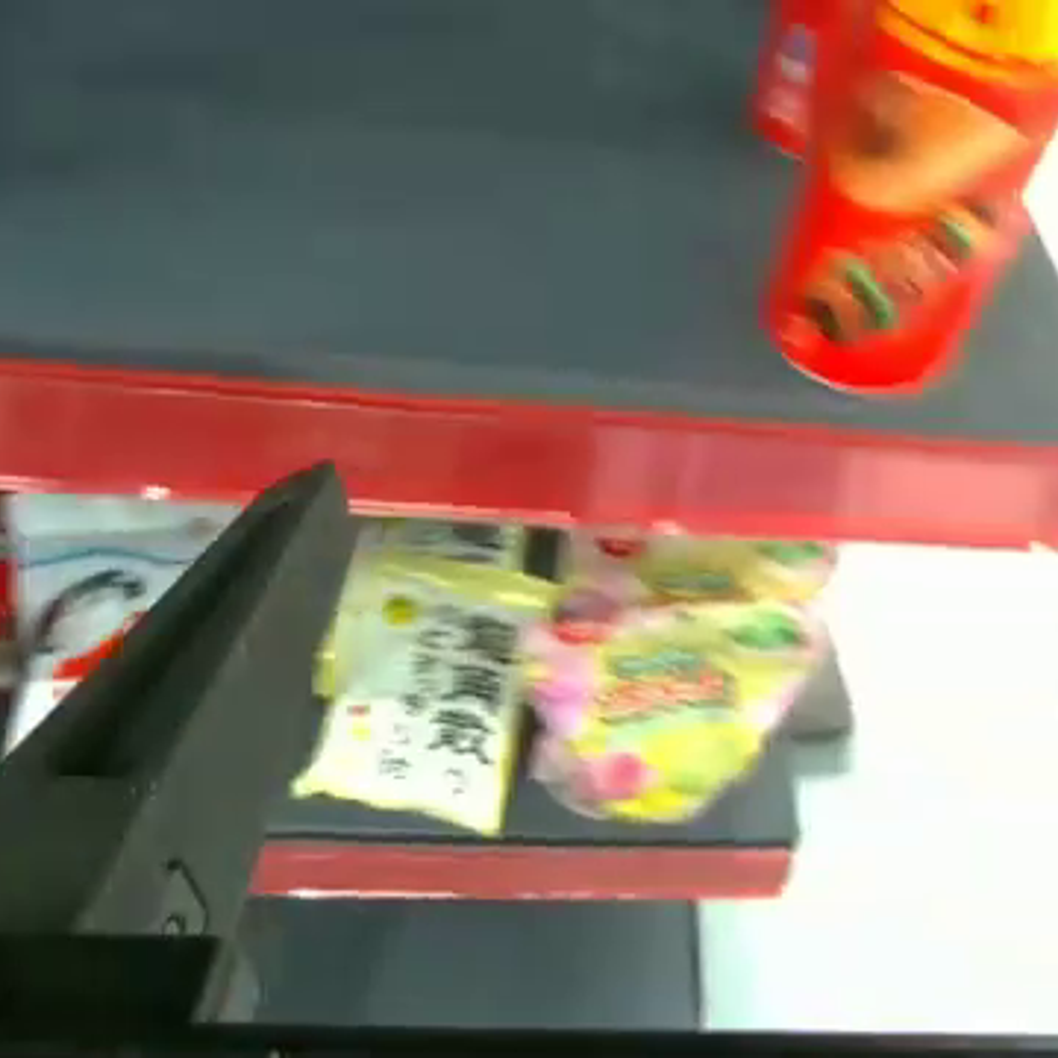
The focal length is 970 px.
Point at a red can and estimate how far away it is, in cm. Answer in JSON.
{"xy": [950, 72], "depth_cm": 22.4}
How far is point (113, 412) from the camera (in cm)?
27.8
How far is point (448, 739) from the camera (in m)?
0.65
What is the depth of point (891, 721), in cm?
125.8
